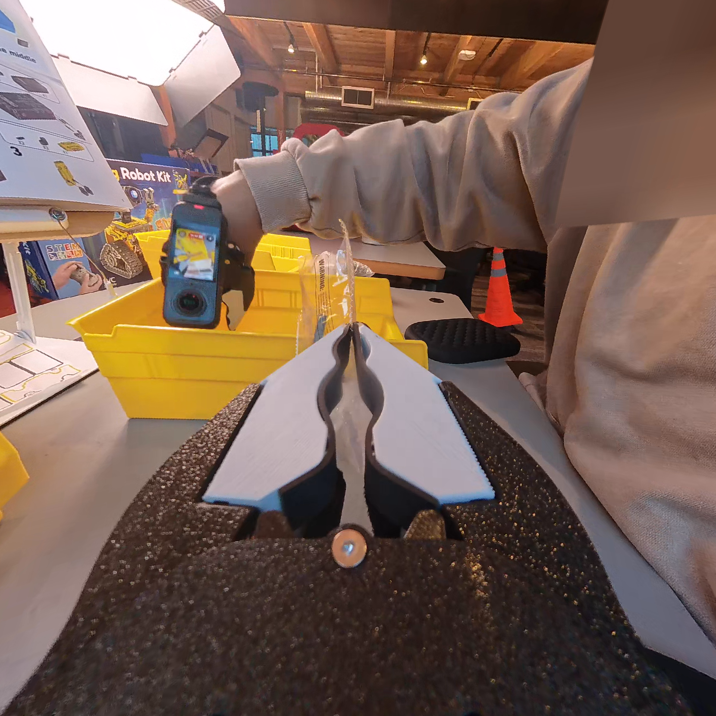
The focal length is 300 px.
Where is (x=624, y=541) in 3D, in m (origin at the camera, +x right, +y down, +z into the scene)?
(0.196, 0.135, 0.221)

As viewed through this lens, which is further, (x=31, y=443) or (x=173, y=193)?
(x=173, y=193)

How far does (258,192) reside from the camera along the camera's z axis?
322 millimetres

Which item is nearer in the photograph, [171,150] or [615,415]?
[615,415]

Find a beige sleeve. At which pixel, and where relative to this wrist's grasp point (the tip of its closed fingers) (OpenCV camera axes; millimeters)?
(387, 186), offset (34, -182, 191)

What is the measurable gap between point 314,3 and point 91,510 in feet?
14.226

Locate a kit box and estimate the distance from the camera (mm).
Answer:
(128, 228), 590 mm

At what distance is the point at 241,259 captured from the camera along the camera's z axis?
0.315 meters

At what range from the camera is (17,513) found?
200 mm

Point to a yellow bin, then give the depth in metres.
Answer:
(186, 360), 0.242 metres

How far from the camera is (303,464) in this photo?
2.78 inches

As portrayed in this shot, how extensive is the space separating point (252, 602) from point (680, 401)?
29.0 centimetres

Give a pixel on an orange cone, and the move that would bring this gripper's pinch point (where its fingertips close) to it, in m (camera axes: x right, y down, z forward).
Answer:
(498,290), offset (1.124, -0.526, 2.259)

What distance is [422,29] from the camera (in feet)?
9.302

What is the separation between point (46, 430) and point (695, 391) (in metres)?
0.506

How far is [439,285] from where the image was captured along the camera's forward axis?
1082mm

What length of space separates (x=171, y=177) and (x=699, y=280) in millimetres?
842

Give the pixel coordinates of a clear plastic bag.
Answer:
[337, 279]

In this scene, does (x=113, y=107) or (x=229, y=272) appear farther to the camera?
(x=113, y=107)

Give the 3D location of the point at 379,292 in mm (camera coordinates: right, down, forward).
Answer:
(31, -95, 437)

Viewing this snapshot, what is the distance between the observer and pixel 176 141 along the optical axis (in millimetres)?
655

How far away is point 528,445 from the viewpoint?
0.303 metres

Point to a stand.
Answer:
(52,222)
